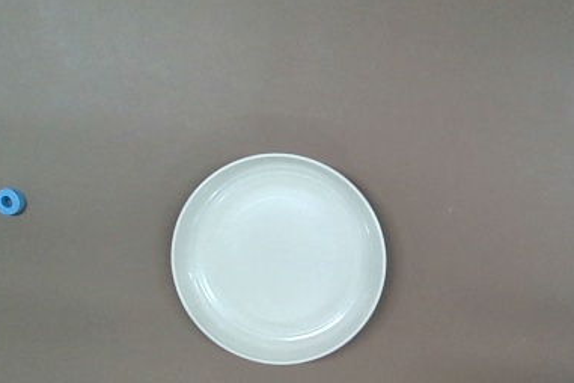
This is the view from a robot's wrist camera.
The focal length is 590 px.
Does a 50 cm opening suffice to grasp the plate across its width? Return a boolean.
True
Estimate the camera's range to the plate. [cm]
I'd estimate 55.2 cm.
